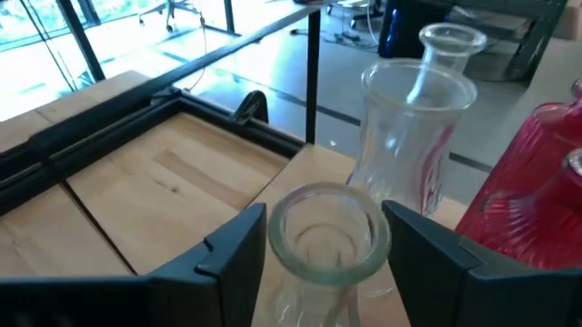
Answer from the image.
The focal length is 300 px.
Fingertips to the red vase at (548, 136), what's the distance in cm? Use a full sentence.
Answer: The distance from the fingertips to the red vase at (548, 136) is 13.1cm.
